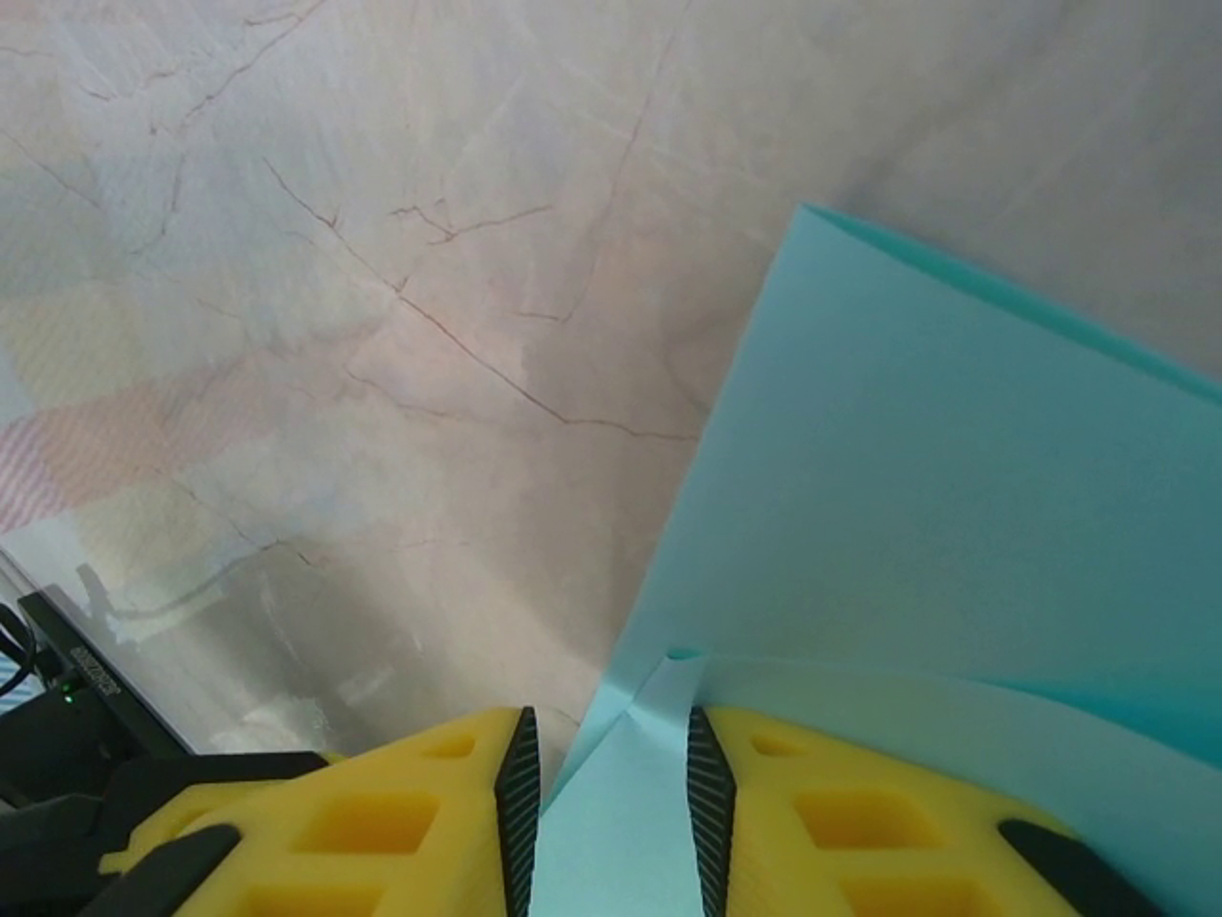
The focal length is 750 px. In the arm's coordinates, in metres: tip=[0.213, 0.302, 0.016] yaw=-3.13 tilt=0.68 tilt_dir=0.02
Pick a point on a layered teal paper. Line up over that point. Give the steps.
Layered teal paper: at (951, 486)
Spot straight below the gripper: (641, 717)
Offset right in the picture ≈ 0.031 m
Offset up in the picture ≈ 0.044 m
Picture right, in the arm's axes = (cos(yaw), sin(yaw)) = (cos(-3.13), sin(-3.13)) = (-1.000, -0.012)
Picture up, in the arm's axes = (-sin(yaw), cos(yaw)) = (0.012, -1.000)
Move = offset right × picture right + offset up × picture up = 0.031 × (-1.000, -0.012) + 0.044 × (0.012, -1.000) = (-0.030, -0.044) m
New position = tip + move = (0.213, 0.302) + (-0.030, -0.044) = (0.183, 0.258) m
Length of the move = √((-0.030)² + (-0.044)²) = 0.053 m
Lined up to begin with (within 0.02 m)? 0.053 ≥ 0.02, so no
